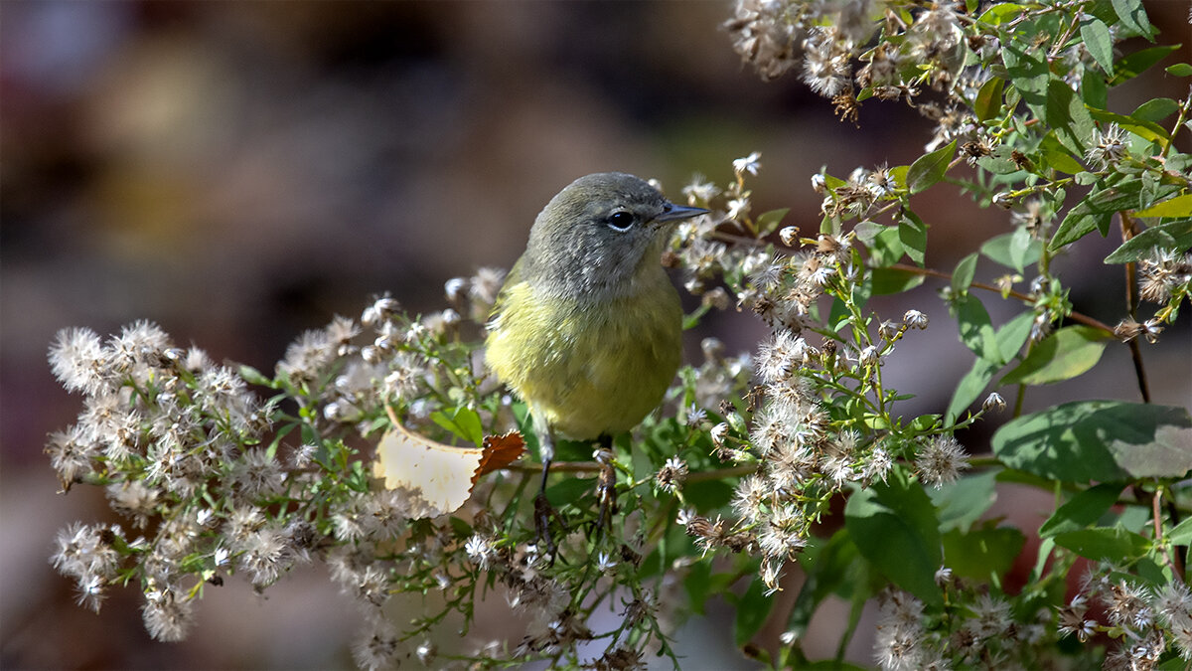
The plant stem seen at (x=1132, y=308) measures 0.3 centimetres across.
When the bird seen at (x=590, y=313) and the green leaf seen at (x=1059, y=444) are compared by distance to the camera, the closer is the green leaf.
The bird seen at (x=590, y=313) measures 5.6 centimetres across.
